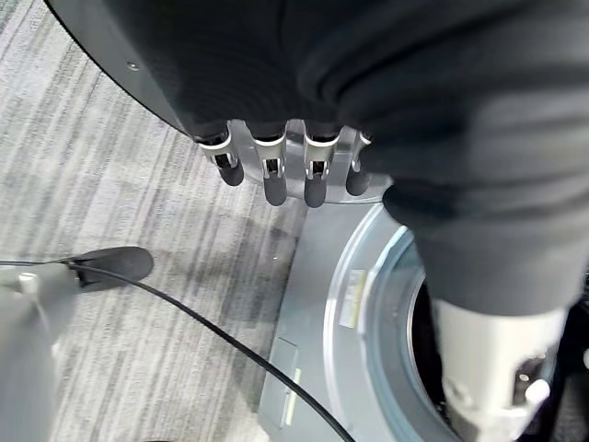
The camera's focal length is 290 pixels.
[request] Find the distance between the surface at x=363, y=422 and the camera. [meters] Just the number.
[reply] 0.364
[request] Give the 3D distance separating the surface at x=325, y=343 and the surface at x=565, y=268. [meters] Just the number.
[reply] 0.417
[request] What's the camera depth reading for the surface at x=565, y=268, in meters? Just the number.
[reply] 0.072
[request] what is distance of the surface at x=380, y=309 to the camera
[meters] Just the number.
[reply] 0.396
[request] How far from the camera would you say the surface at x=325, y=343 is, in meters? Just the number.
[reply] 0.456
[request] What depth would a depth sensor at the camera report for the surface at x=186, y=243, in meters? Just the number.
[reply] 0.532
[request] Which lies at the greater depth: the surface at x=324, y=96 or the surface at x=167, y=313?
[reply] surface at x=167, y=313
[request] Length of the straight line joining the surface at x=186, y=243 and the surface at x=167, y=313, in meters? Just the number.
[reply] 0.129
